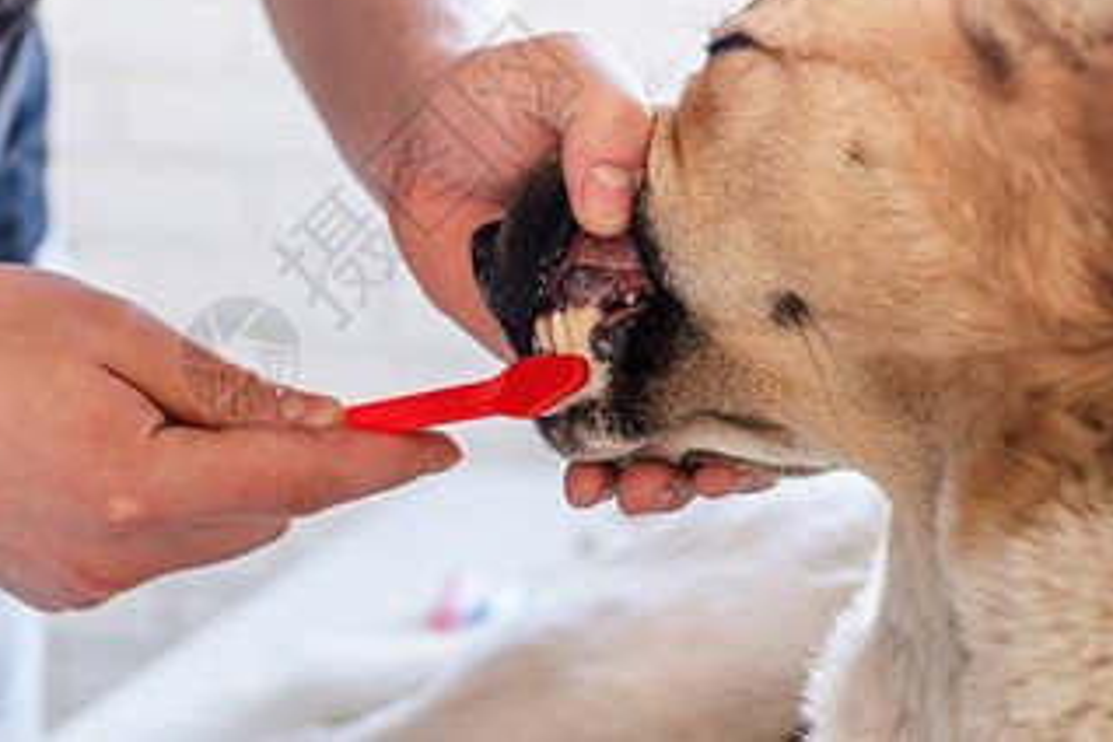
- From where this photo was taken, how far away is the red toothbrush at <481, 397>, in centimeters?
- 92.8cm
